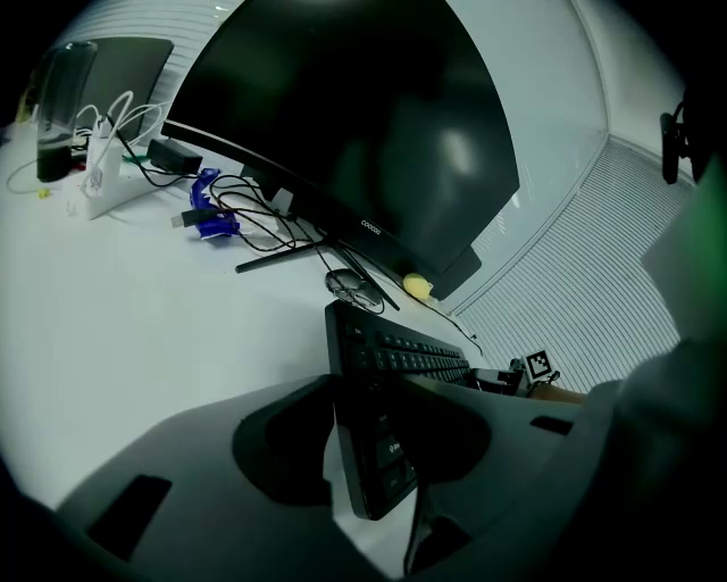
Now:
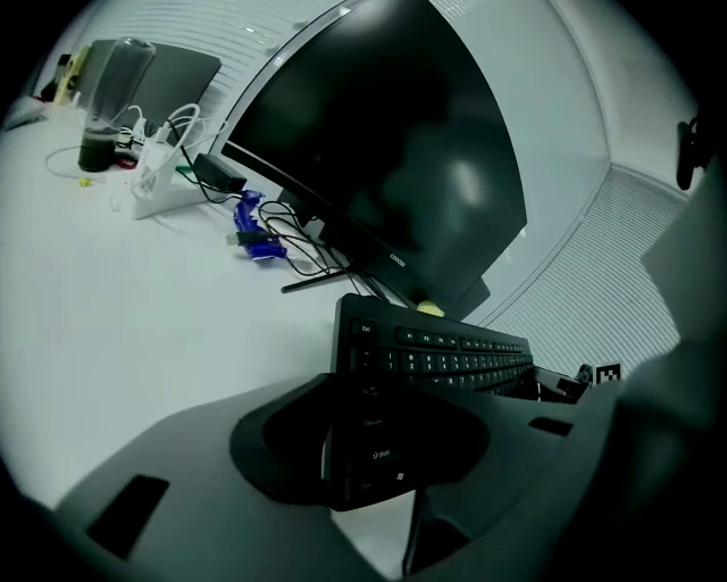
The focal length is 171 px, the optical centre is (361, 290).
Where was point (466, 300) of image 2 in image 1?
[454, 272]
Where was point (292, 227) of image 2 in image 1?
[251, 201]
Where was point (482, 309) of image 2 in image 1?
[472, 281]
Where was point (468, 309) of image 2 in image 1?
[458, 281]
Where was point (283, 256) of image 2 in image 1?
[235, 232]
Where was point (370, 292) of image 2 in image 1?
[347, 267]
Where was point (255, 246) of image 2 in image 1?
[202, 224]
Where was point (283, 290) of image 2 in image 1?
[238, 269]
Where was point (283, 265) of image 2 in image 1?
[239, 242]
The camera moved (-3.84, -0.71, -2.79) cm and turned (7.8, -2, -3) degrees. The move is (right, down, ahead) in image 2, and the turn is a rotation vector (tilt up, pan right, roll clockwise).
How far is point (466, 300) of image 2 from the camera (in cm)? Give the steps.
Same point in image 1: (454, 272)
Lens distortion: too large to triangulate
Depth by eye ≈ 63.1 cm
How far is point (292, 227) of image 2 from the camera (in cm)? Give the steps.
Same point in image 1: (251, 201)
Lens distortion: too large to triangulate
Depth by eye ≈ 28.8 cm
